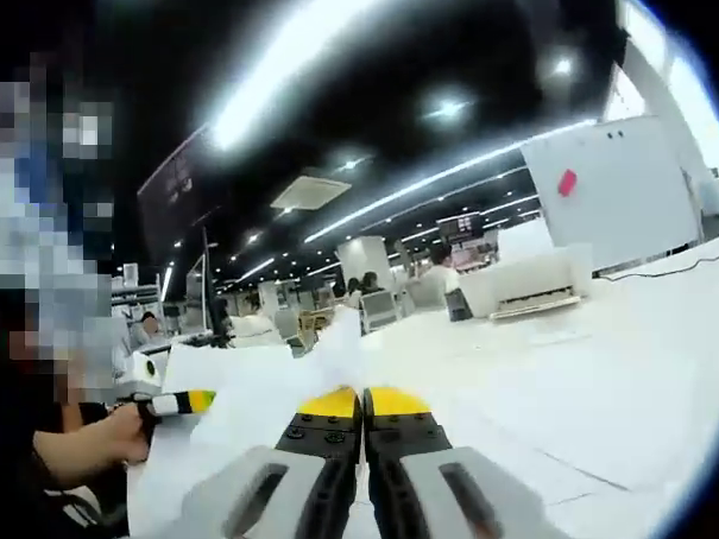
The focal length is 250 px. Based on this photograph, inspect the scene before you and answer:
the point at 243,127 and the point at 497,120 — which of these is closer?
the point at 243,127

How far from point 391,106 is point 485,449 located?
9.831 ft

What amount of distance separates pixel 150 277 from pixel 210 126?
4.839 meters

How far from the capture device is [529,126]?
2.833 m

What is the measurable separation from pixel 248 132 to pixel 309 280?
363.8cm

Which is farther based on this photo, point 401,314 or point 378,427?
point 401,314

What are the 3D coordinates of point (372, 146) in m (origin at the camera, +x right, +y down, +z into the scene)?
(0.170, -1.640, 3.049)

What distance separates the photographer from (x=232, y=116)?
1.638 m

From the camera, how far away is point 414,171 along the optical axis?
3.911m

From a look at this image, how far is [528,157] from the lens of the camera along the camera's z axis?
0.798 meters

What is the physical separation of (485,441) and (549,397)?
0.317 ft

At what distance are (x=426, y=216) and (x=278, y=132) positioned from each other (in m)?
4.095

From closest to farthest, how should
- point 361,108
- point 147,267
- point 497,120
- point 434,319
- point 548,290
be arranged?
1. point 548,290
2. point 434,319
3. point 361,108
4. point 497,120
5. point 147,267

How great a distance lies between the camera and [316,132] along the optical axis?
2.532 m

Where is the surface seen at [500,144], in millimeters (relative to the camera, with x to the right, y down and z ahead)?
(2292, -2068, 3238)

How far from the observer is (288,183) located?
3146 mm

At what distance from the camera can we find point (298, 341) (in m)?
2.856

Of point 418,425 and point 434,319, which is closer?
point 418,425

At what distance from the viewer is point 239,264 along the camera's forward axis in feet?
16.756

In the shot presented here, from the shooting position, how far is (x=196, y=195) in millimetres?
701

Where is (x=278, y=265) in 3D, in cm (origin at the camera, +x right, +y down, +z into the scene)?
(-176.5, -9.7, 528.3)

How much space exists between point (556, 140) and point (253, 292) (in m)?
5.530

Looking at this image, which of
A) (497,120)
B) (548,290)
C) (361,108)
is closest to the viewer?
(548,290)
